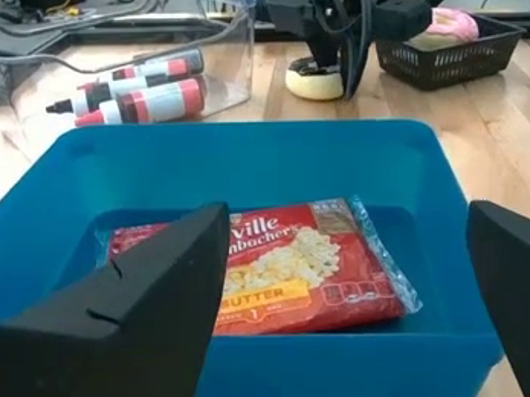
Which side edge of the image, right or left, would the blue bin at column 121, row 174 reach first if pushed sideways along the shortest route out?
left
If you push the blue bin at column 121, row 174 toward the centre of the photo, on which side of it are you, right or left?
left
